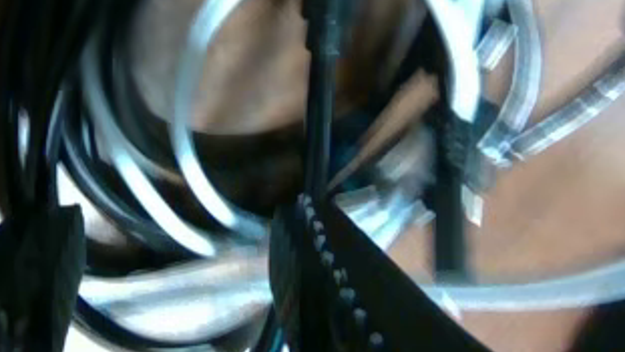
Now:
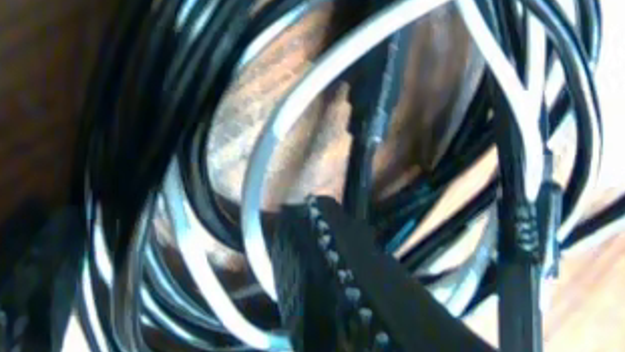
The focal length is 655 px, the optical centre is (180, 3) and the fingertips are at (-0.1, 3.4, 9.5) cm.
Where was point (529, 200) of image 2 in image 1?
[464, 120]
